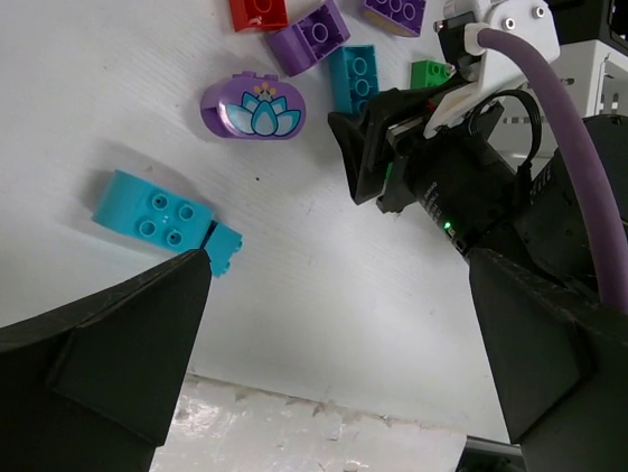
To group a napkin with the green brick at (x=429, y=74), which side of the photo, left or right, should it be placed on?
right
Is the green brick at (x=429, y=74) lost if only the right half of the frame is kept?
no
